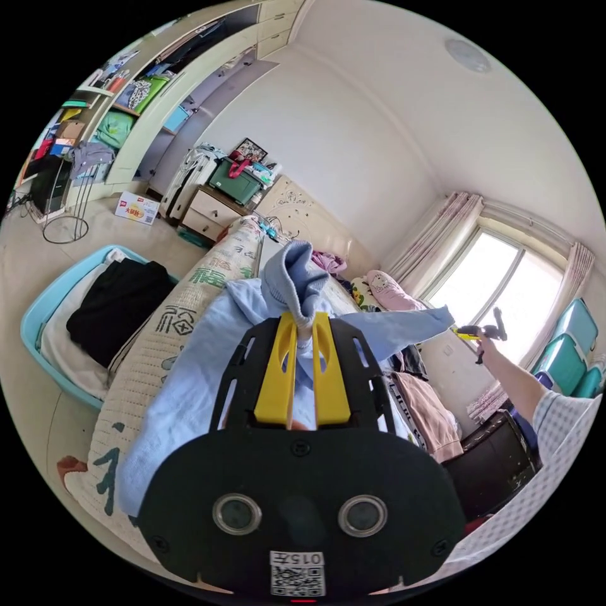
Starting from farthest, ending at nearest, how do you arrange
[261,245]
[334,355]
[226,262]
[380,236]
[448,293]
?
[380,236] → [448,293] → [261,245] → [226,262] → [334,355]

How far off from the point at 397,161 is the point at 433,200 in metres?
0.91

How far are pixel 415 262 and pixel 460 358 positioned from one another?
53.07 inches

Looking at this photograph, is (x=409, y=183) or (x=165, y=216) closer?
(x=165, y=216)

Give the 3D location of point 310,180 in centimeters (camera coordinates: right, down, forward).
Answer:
(5.8, -156.2, 183.8)

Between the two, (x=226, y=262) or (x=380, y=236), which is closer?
(x=226, y=262)

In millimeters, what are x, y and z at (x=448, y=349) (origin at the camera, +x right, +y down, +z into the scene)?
(1530, 435, 1499)

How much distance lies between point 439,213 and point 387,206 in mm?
839

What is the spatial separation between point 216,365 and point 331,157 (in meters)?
2.47

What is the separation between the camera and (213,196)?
4.202 feet

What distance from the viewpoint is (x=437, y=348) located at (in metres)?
1.59

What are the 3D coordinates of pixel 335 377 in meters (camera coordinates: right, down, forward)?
(0.013, 0.031, 0.075)

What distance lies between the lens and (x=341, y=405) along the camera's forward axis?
0.06m

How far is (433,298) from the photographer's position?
206.3cm

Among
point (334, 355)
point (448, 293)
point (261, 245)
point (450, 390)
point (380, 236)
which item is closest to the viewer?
point (334, 355)

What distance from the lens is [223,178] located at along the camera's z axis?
137.3 centimetres

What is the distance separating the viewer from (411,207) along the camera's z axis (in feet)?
7.07

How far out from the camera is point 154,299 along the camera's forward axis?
17.34 inches

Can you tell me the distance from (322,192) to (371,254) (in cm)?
116.4

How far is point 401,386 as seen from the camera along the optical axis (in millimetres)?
587

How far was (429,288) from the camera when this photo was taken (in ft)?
6.80

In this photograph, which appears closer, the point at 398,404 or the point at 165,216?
the point at 398,404

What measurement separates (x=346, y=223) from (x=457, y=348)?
6.709ft
